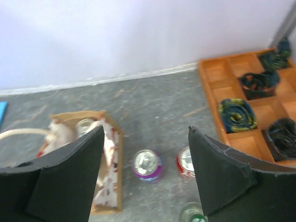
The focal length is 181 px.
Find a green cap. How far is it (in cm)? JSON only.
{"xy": [194, 214], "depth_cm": 42.0}
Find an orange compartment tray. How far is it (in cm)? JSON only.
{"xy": [217, 70], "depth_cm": 59.8}
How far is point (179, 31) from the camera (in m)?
0.505
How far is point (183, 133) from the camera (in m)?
0.518
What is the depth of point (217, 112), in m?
0.482
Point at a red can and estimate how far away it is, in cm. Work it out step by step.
Position in the image: (186, 161)
Edge pixels: (181, 149), (187, 176)
Span in pixels = sqrt((187 - 181)^2 + (176 - 149)^2) = 28 px
Actual span ≈ 5.5 cm
Distance from the camera = focal length * actual span / span in pixels = 181 * 5.5 / 28 = 35.6 cm
